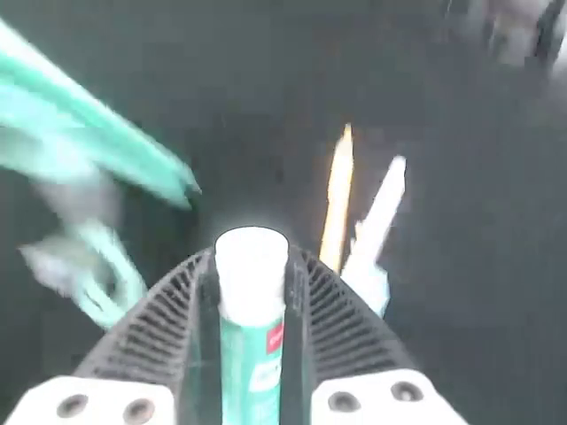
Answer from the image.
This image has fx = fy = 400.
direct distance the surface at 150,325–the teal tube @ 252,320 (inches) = 1.5
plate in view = No
